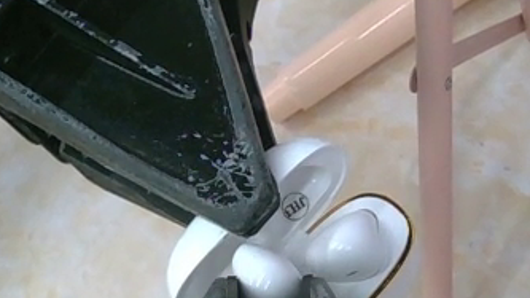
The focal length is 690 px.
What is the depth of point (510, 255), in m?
0.358
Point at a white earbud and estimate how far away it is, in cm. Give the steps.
Location: (344, 249)
Endpoints: (304, 263), (383, 237)
Size in the image = sqrt((383 - 304)**2 + (263 - 237)**2) = 83 px
Real size ~ 1.9 cm
Depth = focal length * real size / size in the image = 690 * 1.9 / 83 = 15.8 cm
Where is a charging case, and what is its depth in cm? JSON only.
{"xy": [307, 161], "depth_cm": 15.5}
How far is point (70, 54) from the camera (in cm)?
16.8
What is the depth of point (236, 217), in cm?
14.4
